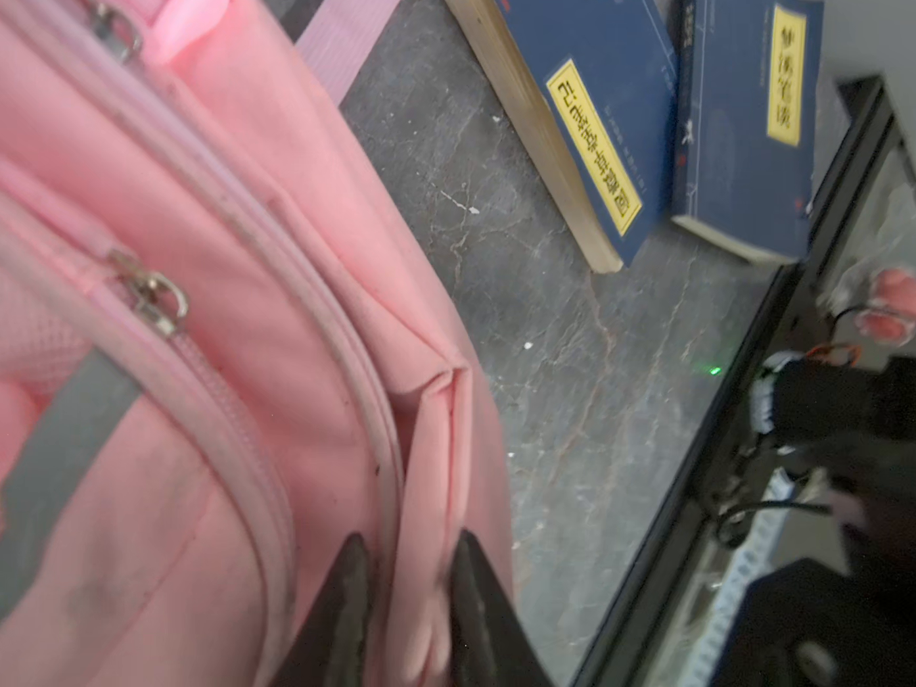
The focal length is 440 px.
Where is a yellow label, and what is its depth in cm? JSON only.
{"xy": [585, 126], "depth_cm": 24.1}
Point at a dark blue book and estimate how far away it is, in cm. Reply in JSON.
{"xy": [752, 31], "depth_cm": 30.6}
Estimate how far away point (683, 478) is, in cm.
30.9
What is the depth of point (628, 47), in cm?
26.1
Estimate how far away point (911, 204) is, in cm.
42.9
